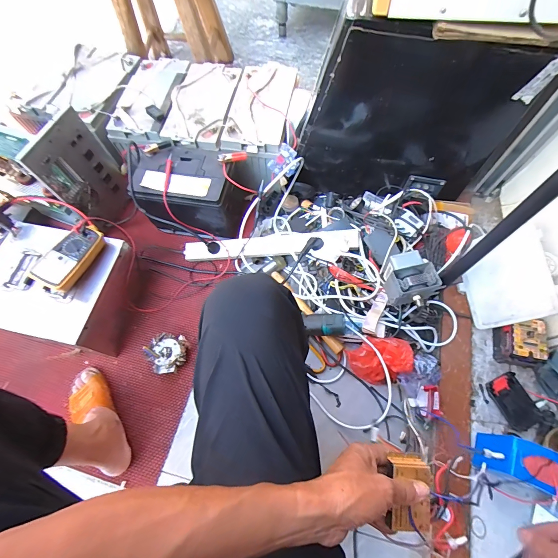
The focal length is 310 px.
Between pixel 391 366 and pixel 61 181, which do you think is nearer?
pixel 391 366

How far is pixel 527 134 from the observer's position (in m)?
0.746

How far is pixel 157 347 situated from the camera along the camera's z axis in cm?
77.9

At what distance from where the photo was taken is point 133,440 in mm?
747

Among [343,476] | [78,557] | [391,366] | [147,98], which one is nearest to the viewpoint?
[78,557]

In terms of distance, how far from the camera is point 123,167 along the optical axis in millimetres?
914

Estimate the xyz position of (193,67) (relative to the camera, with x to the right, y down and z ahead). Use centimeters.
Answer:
(-25.4, -63.1, 92.7)

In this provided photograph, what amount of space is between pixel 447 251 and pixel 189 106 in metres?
0.803

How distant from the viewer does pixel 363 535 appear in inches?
25.67

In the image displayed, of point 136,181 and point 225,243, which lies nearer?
point 136,181

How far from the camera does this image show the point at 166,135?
82.6cm

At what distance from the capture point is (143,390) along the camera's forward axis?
0.791 metres

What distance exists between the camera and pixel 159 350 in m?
0.779

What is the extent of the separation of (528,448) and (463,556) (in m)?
0.254

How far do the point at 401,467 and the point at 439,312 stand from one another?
20.37 inches

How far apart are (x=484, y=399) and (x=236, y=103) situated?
3.219ft

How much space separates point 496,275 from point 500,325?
12.1cm

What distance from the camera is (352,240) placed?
0.807 meters

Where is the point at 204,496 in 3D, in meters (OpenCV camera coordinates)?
(-0.071, 0.206, 0.294)

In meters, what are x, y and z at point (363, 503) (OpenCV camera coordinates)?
(0.084, 0.225, 0.311)

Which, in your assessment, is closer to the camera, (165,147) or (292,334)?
(292,334)

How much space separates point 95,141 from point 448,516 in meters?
1.021

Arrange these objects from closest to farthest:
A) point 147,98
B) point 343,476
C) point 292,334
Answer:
1. point 343,476
2. point 292,334
3. point 147,98
